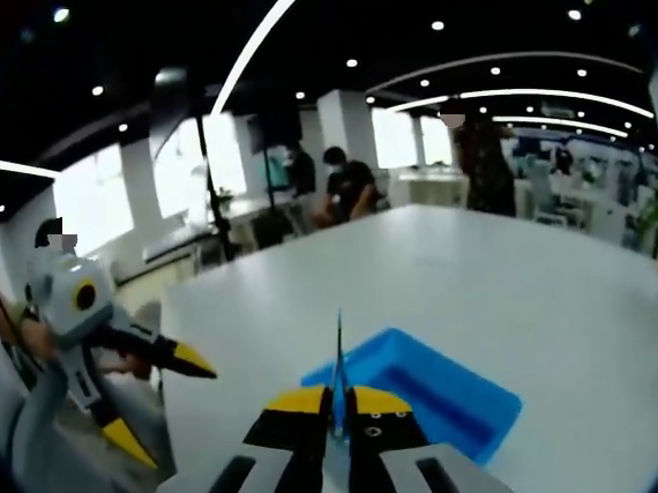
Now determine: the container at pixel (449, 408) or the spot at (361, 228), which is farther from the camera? The spot at (361, 228).
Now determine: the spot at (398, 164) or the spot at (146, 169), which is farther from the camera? The spot at (398, 164).
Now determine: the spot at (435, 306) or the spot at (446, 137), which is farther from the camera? The spot at (446, 137).
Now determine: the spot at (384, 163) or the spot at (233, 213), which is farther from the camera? The spot at (384, 163).
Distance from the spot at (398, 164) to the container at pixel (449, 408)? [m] 5.5 meters.
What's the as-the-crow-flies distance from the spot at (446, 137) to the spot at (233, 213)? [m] 5.5 meters.
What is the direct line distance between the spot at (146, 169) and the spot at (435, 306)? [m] 4.5 meters.
